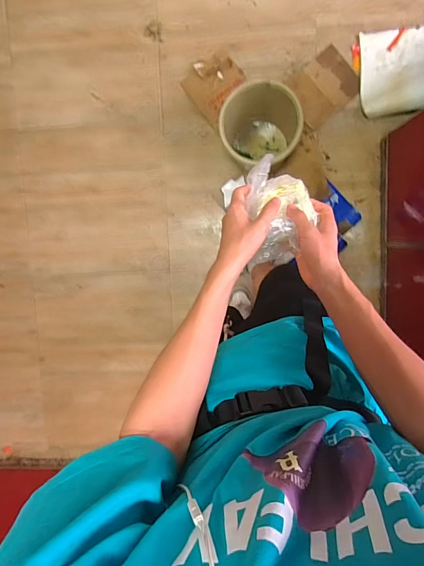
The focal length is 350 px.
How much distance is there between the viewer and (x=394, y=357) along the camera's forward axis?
390 millimetres

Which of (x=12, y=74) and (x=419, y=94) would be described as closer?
(x=419, y=94)

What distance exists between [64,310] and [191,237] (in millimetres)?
616

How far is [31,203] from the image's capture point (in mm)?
1395

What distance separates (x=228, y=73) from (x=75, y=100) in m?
0.598

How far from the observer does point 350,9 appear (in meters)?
1.233

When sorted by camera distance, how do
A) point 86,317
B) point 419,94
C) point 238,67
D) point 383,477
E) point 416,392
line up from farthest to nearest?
1. point 86,317
2. point 238,67
3. point 419,94
4. point 416,392
5. point 383,477

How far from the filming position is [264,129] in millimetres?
1293

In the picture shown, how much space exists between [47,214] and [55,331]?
48.8cm

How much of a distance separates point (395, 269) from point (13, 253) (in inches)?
57.26

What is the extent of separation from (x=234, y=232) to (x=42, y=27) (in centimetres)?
137.1

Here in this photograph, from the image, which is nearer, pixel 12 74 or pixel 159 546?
pixel 159 546

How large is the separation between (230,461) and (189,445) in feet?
0.277

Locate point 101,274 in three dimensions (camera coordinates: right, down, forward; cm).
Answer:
(-46.0, -3.5, 143.7)

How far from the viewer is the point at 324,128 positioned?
1277 millimetres

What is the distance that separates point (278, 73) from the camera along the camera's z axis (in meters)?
1.273

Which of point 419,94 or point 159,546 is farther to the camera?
point 419,94

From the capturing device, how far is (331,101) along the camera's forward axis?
49.30 inches

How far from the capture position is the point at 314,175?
1.284 meters

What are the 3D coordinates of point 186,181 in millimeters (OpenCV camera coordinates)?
(-100, -396, 1347)

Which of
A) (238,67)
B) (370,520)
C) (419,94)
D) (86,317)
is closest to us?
(370,520)

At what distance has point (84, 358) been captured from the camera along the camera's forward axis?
148.1cm

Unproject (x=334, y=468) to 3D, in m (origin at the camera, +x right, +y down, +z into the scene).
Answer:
(0.102, 0.154, 0.288)
